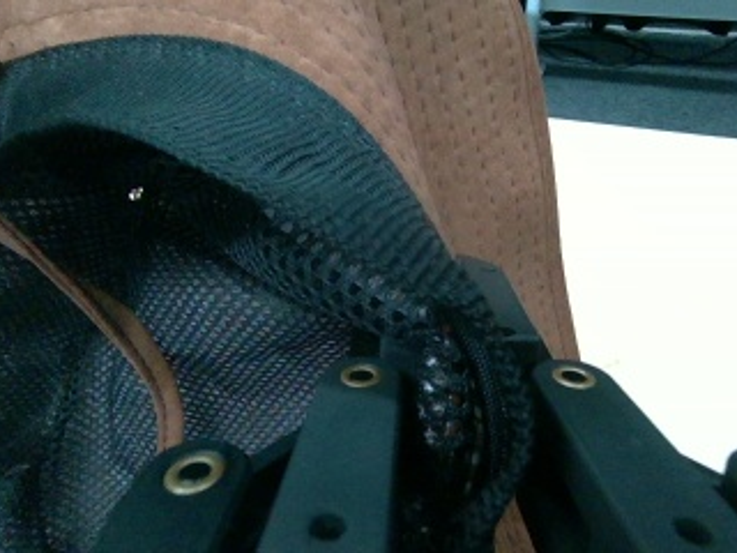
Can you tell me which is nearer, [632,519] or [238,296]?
[632,519]

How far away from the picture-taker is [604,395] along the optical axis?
2.74 inches

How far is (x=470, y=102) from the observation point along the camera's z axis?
13.9 centimetres

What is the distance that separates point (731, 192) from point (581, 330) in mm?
182

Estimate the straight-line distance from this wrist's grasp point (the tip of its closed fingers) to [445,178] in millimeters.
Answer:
48

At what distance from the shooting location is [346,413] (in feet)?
0.219

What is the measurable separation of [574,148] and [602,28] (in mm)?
1746

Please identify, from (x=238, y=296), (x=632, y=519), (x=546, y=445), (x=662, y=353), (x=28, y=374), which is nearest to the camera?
(x=632, y=519)

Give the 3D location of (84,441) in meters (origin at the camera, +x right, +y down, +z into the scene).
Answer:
(-0.091, 0.053, 0.163)

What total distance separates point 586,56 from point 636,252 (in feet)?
5.637

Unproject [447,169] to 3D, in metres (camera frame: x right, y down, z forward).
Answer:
(0.023, -0.031, 0.144)

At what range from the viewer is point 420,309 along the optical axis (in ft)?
0.260

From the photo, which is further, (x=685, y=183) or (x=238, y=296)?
(x=685, y=183)

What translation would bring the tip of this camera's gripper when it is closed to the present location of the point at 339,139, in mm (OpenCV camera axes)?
(-19, -31, -20)

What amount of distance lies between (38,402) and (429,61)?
16.2 centimetres

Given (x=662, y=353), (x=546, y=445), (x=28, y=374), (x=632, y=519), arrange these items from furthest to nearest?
1. (x=662, y=353)
2. (x=28, y=374)
3. (x=546, y=445)
4. (x=632, y=519)

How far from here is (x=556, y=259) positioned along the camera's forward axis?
167 millimetres

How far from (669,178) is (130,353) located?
15.43 inches

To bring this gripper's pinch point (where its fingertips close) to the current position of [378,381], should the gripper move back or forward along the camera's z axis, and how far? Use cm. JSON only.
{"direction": "back", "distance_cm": 3.9}

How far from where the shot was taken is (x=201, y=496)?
0.056 m

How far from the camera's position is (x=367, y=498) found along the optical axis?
0.053 meters

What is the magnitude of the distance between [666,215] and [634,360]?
0.134 meters

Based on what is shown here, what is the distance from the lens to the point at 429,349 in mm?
78

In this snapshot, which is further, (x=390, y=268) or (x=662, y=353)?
(x=662, y=353)

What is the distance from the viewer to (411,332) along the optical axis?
80 mm

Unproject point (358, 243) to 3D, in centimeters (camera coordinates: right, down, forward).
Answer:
(-0.2, -0.5, 8.1)

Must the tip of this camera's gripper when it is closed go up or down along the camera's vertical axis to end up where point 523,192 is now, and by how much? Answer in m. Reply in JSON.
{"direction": "up", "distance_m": 0.033}
